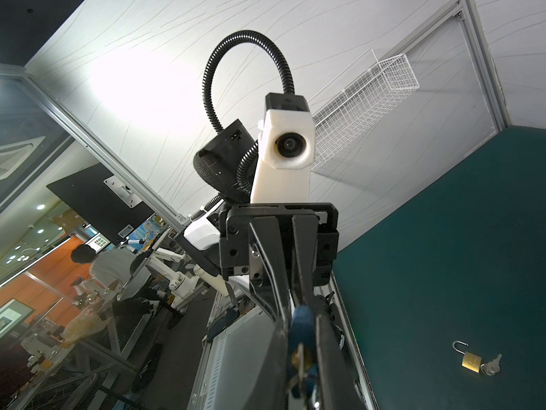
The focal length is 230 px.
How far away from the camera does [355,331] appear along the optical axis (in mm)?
559

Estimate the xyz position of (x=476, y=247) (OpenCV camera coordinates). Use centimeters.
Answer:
(46.5, 9.2, 47.7)

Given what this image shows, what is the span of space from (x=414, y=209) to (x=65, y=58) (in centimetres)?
103.0

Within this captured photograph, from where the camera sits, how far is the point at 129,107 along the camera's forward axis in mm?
687

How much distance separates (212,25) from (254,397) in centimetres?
73.8

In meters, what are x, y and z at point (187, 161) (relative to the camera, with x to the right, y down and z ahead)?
(-0.251, -0.125, 0.741)

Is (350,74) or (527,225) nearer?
(527,225)

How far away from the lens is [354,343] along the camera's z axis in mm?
539

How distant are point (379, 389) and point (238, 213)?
474 millimetres

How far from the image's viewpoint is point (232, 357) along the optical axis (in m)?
0.811

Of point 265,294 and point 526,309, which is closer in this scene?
point 265,294

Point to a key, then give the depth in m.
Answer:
(300, 357), 0.083 m

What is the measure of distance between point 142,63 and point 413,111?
773 mm

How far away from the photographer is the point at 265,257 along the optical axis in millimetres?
157

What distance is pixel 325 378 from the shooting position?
0.064 meters

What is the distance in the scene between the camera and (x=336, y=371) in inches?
2.60

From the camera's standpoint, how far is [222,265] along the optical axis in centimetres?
20.3

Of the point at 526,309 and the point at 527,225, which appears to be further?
the point at 527,225
